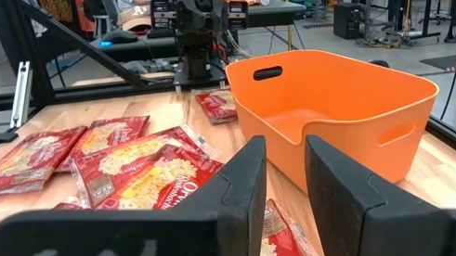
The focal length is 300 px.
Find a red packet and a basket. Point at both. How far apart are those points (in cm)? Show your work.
Red packet: at (21, 172), depth ≈ 43.0 cm
Basket: at (319, 93), depth ≈ 53.5 cm
Difference across the image ≈ 46.3 cm
Depth difference = 53.5 - 43.0 = 10.5 cm
Total distance = √(difference across the image² + depth difference²) = √(46.3² + 10.5²) = 47.5 cm
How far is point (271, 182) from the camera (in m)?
0.385
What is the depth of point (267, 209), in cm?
34.0
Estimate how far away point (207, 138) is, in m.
0.501
